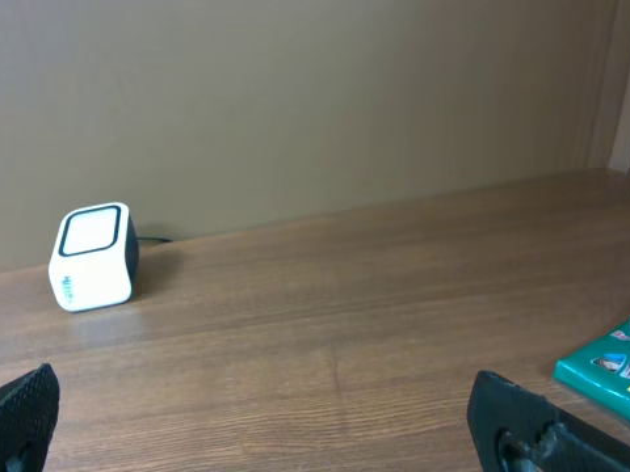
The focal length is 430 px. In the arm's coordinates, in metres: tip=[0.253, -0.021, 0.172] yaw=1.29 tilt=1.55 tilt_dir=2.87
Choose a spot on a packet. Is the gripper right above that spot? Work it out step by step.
Packet: pixel (625, 371)
Where the gripper would land: below the picture
Offset right in the picture ≈ 0.219 m
Offset up in the picture ≈ 0.150 m
Picture right, in the arm's axes = (cos(yaw), sin(yaw)) = (cos(1.29), sin(1.29)) = (0.277, 0.961)
Picture up, in the arm's axes = (-sin(yaw), cos(yaw)) = (-0.961, 0.277)
Move = offset right × picture right + offset up × picture up = 0.219 × (0.277, 0.961) + 0.150 × (-0.961, 0.277) = (-0.083, 0.252) m
Goal = tip + move = (0.253, -0.021) + (-0.083, 0.252) = (0.170, 0.231) m
Length of the move = √((-0.083)² + 0.252²) = 0.265 m
Lined up (within 0.02 m)? 0.265 ≥ 0.02, so no
